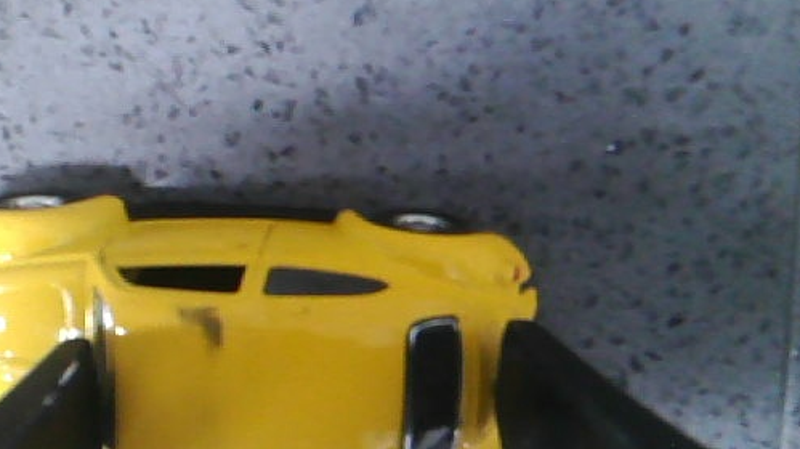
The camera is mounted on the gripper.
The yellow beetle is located 0.8 cm from the end effector's fingertips.
